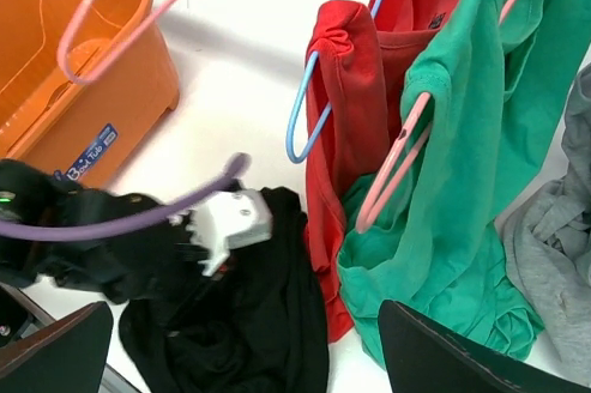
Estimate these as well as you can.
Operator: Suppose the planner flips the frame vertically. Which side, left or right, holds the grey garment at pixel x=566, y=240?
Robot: right
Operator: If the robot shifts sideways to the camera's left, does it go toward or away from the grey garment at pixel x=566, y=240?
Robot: away from
